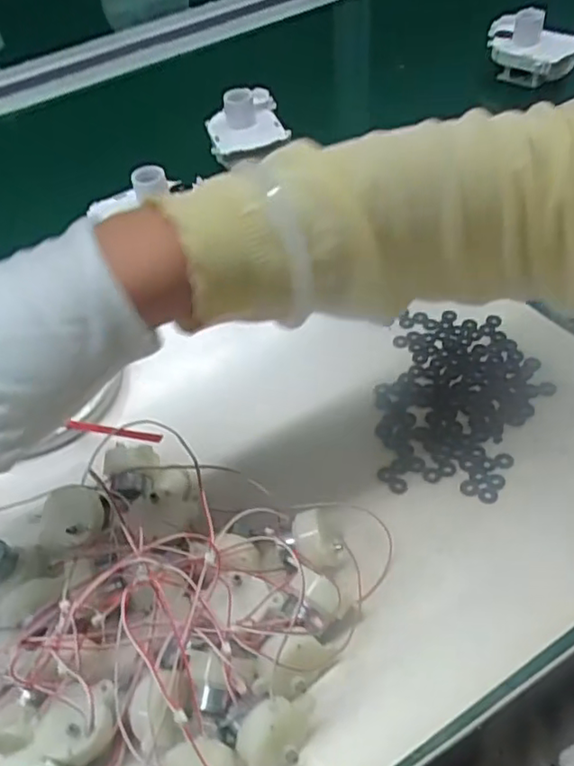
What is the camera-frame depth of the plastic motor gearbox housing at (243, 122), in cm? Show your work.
Opposite edges: (209, 139), (276, 104)
True size across the line of sight ~ 7.1 cm
Size in pixels = sqrt((276 - 209)**2 + (139 - 104)**2) = 76 px
Focal length ~ 610 px
Distance from the camera = focal length * true size / size in pixels = 610 * 7.1 / 76 = 57.0 cm
